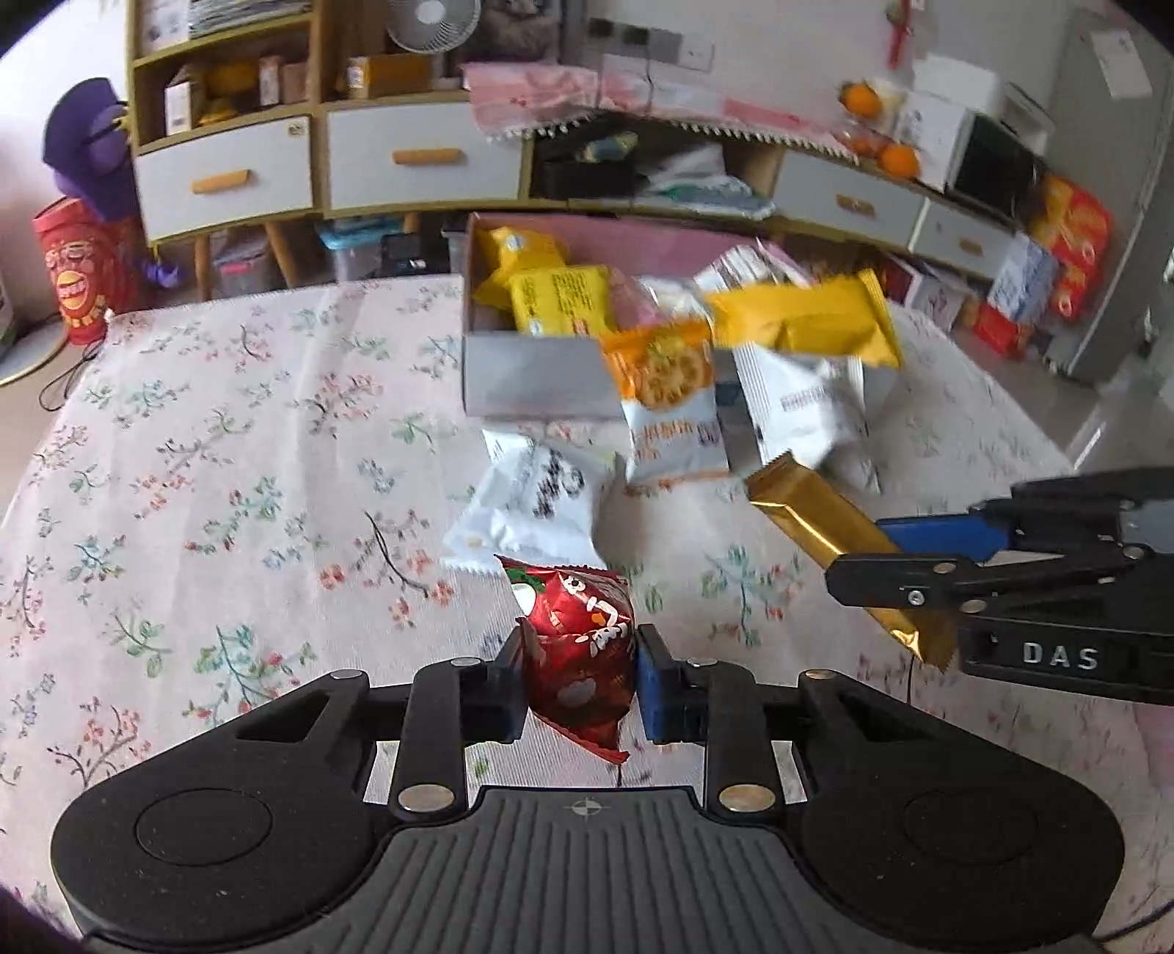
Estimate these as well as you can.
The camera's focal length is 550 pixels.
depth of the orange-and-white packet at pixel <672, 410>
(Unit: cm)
23.2 cm
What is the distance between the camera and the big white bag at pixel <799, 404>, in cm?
23.5 cm
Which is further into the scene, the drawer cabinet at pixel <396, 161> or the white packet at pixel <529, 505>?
the drawer cabinet
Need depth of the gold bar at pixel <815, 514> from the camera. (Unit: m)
0.190 m
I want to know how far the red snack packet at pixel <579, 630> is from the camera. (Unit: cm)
12.8 cm
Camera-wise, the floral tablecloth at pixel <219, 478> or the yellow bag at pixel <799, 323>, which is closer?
the floral tablecloth
